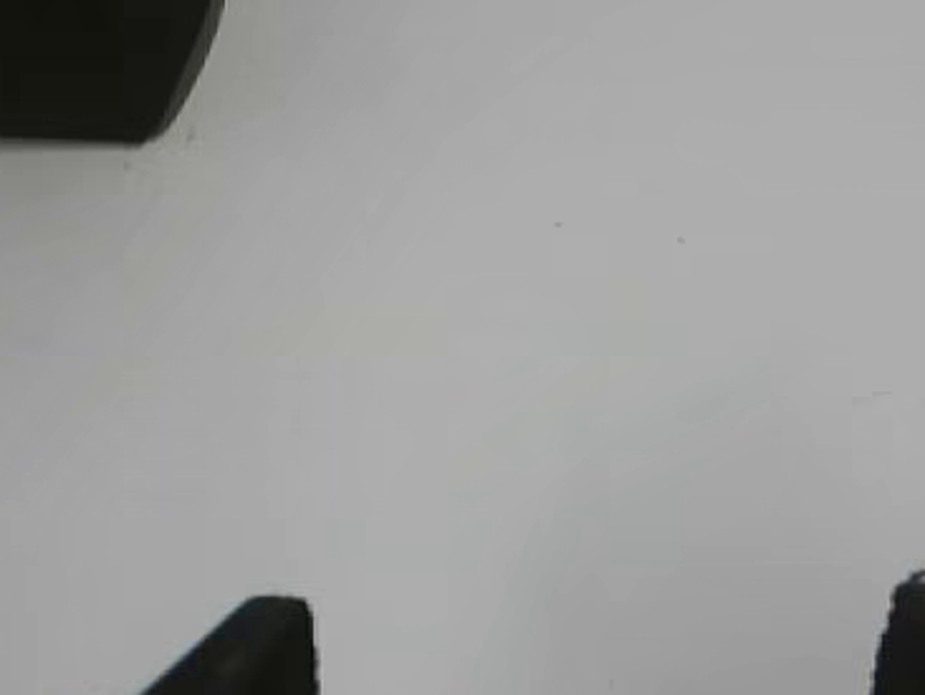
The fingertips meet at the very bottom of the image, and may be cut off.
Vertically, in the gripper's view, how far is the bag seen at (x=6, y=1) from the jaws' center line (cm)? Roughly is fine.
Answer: up by 3cm
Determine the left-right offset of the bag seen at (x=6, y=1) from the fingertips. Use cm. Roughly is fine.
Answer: left by 18cm
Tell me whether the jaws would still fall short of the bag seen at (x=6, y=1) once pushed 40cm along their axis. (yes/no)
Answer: no
